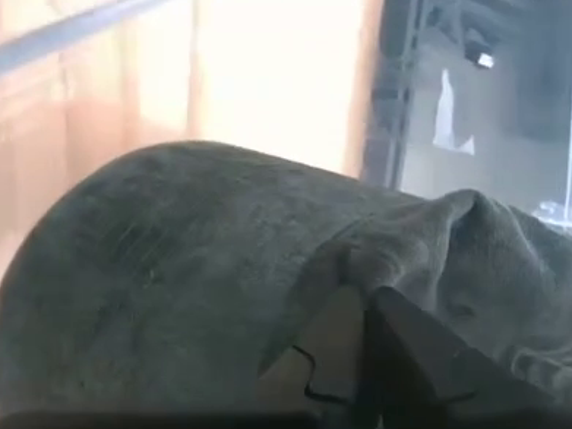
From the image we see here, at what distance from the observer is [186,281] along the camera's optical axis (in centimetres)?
12.3

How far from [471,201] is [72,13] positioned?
15.5 cm

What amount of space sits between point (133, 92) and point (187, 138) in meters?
0.032

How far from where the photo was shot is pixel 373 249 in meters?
0.112

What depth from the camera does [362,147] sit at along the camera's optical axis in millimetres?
313

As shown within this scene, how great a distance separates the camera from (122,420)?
0.116 ft

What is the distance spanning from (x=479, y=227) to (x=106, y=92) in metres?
0.150

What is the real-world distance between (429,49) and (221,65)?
16.0 centimetres

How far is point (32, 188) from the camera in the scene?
18.5 centimetres

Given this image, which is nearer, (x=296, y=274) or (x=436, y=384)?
(x=436, y=384)

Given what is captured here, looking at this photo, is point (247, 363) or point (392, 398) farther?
point (247, 363)

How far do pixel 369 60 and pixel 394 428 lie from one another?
256 mm

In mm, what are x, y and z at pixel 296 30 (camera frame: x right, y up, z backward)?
(6, 97, -251)

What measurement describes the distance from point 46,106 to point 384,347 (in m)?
0.157

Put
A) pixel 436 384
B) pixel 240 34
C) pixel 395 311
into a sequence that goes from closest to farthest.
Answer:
pixel 436 384 → pixel 395 311 → pixel 240 34

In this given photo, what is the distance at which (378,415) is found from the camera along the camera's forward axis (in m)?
0.083

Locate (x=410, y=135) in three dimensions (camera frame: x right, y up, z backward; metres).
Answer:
(0.086, 0.054, -0.323)

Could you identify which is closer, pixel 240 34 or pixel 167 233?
pixel 167 233

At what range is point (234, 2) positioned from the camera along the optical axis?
223mm

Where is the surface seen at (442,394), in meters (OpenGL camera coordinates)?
(0.020, -0.023, -0.060)

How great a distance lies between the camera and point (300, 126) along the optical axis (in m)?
0.270

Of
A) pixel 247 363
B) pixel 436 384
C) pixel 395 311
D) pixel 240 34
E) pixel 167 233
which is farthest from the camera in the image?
pixel 240 34

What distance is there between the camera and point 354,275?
109mm
